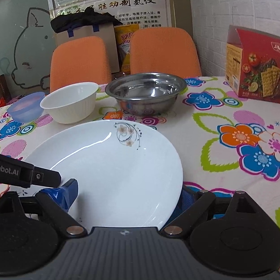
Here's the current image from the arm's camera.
[INFO] the steel bowl near (x=145, y=93) / the spot at pixel (x=252, y=47) distance: 10.1 inches
[INFO] the spot at pixel (x=81, y=82) / the white plate near (x=114, y=169) distance: 30.2 inches
[INFO] the spot at pixel (x=26, y=90) / the white bowl near (x=69, y=106) distance: 62.1 inches
[INFO] the spot at pixel (x=134, y=163) / the spot at pixel (x=243, y=56) distance: 12.1 inches
[INFO] the spot at pixel (x=205, y=7) / the spot at pixel (x=95, y=77) distance: 31.9 inches
[INFO] distance from camera to the white bowl near (x=69, y=106): 9.5 inches
